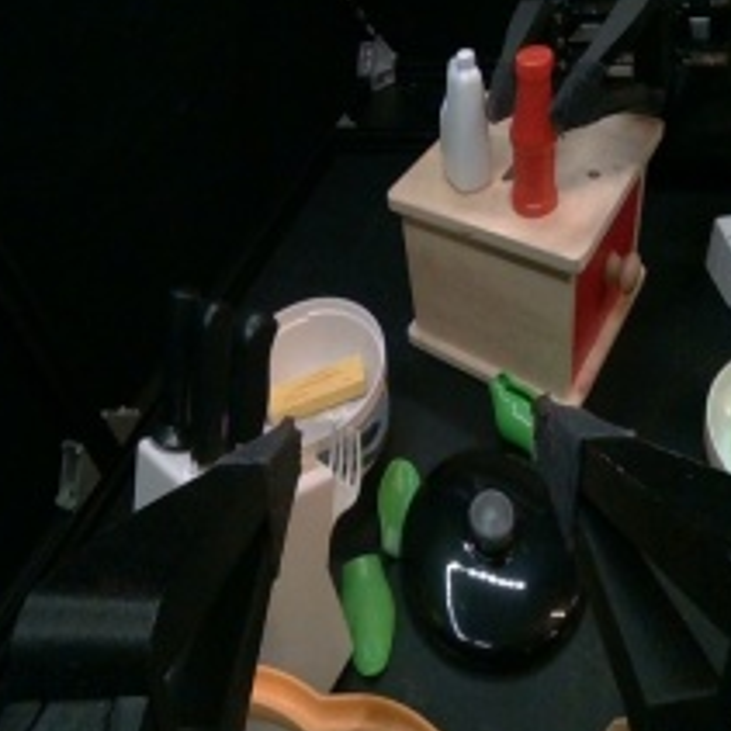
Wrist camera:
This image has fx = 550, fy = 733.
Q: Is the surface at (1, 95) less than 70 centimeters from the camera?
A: Yep
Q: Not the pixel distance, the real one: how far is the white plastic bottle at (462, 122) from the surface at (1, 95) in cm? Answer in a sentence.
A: distance from the white plastic bottle at (462, 122) to the surface at (1, 95) is roughly 27.7 centimeters
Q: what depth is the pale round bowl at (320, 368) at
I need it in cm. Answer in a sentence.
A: The range from the camera to the pale round bowl at (320, 368) is 42.6 centimeters.
